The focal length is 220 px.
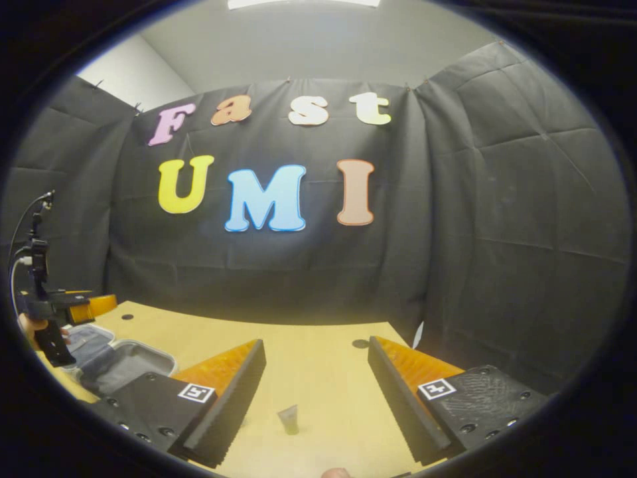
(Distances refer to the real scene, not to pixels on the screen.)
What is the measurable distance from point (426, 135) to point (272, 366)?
120.1 cm

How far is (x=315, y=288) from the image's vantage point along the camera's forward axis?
0.800m

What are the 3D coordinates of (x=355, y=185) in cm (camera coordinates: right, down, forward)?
(14.7, -24.2, 81.4)

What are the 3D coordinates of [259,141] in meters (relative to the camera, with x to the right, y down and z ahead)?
(-0.266, -0.502, 0.837)

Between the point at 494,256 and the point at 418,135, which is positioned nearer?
the point at 494,256

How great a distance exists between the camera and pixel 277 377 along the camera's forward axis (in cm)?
40.5

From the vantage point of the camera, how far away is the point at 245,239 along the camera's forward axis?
809 millimetres

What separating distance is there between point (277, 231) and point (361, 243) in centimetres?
33.0

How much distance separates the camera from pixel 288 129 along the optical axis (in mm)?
841

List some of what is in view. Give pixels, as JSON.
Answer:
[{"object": "small tube", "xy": [288, 419]}, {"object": "suitcase", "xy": [119, 368]}]

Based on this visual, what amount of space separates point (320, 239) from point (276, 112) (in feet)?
2.422

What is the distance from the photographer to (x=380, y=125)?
0.849 m

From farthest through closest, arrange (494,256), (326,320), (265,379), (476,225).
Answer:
(326,320)
(476,225)
(494,256)
(265,379)

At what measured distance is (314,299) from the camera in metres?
0.799

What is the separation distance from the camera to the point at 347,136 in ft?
2.755

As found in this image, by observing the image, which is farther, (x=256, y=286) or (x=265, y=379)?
(x=256, y=286)

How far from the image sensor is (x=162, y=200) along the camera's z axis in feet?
2.664

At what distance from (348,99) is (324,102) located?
130 mm
